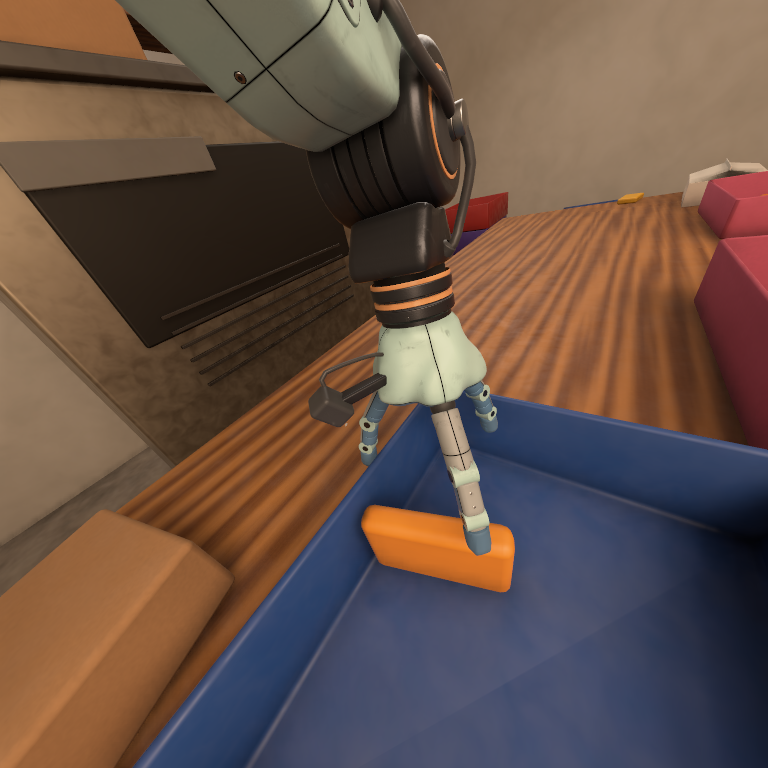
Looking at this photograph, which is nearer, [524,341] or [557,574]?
[557,574]

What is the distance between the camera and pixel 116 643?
0.236 meters

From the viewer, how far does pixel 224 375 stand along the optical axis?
1205 mm

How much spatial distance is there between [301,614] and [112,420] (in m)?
2.321

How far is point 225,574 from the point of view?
0.331 metres

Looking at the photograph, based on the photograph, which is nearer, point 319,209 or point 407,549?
point 407,549

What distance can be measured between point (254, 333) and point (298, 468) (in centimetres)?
102.5

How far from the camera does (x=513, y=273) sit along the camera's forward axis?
1.030 meters

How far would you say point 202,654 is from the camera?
29.3cm

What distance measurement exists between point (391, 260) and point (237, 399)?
1.329m

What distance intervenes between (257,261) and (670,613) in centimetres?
149.6

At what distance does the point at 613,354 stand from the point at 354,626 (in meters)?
0.623

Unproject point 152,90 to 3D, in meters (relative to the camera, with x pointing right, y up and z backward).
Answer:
(-0.742, 0.941, -0.891)

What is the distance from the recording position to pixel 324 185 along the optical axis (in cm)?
16.4

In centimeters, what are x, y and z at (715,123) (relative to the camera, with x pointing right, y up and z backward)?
(272.1, 213.8, -228.1)

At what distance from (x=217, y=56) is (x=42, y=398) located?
2.373 meters

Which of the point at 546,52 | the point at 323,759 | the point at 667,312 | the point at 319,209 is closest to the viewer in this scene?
the point at 323,759

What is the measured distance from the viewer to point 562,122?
2727 millimetres

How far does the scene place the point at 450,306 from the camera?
0.193 metres

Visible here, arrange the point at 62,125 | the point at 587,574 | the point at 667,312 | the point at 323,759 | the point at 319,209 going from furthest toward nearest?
the point at 319,209, the point at 62,125, the point at 667,312, the point at 587,574, the point at 323,759

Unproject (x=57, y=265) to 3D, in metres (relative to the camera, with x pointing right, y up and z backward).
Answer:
(-0.933, 0.339, -0.794)

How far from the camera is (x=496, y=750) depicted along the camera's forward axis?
20.2 centimetres

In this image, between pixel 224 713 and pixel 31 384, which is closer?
pixel 224 713
